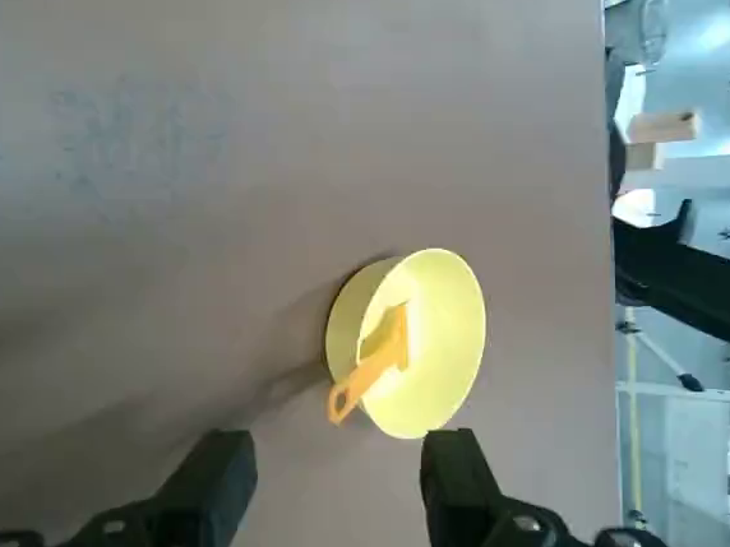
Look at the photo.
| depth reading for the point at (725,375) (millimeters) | 3880 |
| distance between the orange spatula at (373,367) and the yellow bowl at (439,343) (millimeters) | 94 |
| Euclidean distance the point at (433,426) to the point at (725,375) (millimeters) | 4639 |
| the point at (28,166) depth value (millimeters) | 198 |
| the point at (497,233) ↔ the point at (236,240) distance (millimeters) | 241 |
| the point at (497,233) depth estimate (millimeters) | 419 |
